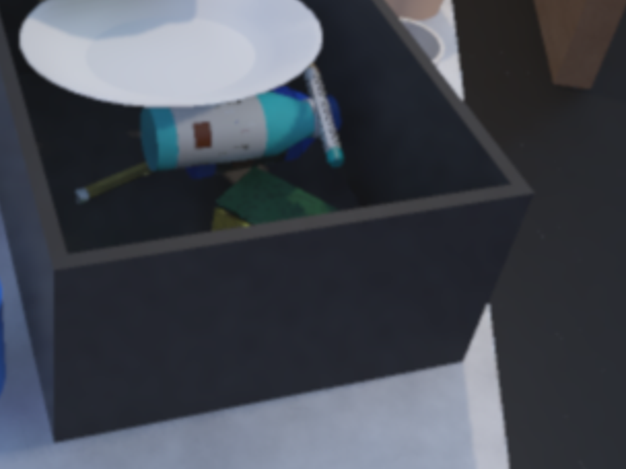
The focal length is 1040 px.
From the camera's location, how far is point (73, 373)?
0.635 metres

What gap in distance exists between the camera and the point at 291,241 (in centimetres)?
62.0

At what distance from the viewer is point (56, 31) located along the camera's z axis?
0.798 m

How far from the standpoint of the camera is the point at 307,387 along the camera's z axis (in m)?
0.743

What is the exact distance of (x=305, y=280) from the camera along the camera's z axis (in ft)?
2.143

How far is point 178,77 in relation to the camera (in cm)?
77.3

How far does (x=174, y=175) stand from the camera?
2.864ft

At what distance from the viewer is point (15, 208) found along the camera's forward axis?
704 mm

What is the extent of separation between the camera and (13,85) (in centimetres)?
66.5

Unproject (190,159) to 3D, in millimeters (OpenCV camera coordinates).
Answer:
(-88, -54, 748)
